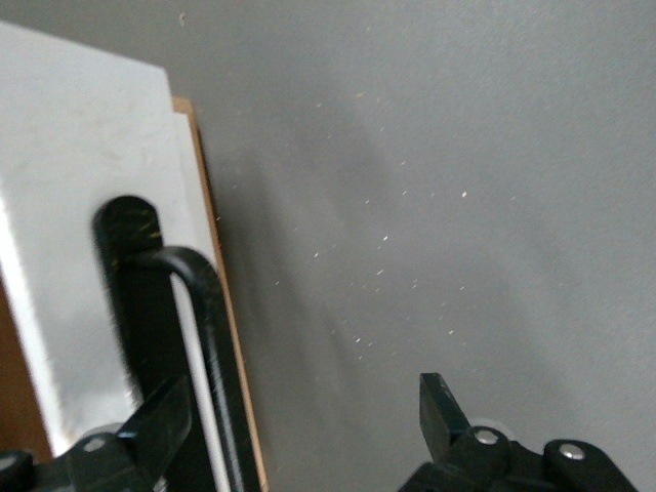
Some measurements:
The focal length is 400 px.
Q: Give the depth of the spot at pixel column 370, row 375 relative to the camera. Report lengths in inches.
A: 11.9 in from the camera.
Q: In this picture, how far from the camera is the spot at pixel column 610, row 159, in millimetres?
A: It's about 225 mm away.
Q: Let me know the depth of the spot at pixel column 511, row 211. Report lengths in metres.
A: Looks like 0.247 m.
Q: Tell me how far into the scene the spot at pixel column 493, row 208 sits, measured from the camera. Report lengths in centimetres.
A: Somewhere near 25.0 cm.
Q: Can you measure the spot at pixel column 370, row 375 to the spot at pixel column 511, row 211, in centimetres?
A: My estimate is 15.6 cm.
